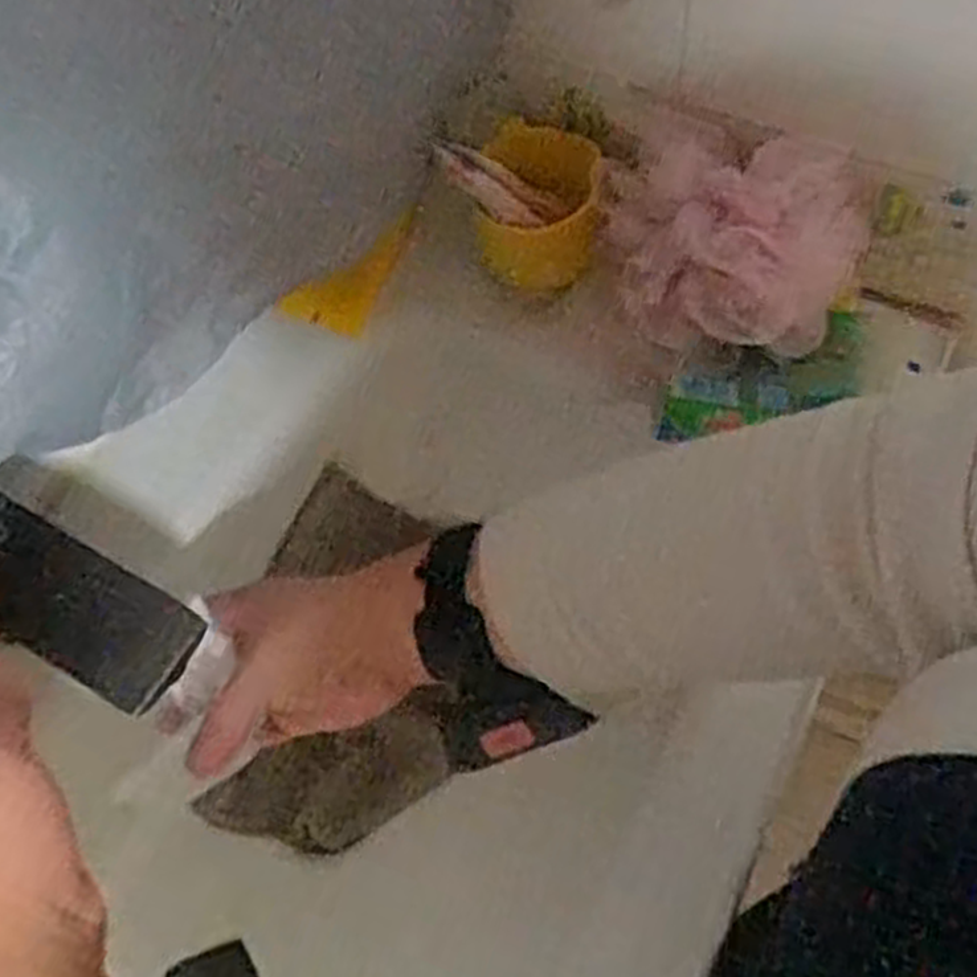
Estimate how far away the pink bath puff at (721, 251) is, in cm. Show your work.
Opposite edges: (605, 236), (867, 236)
Physical span ≈ 14.8 cm
Apparent span = 867 - 605 = 262 px
Focal length ≈ 1060 px
Depth = focal length × physical span / apparent span = 1060 × 14.8 / 262 = 59.9 cm
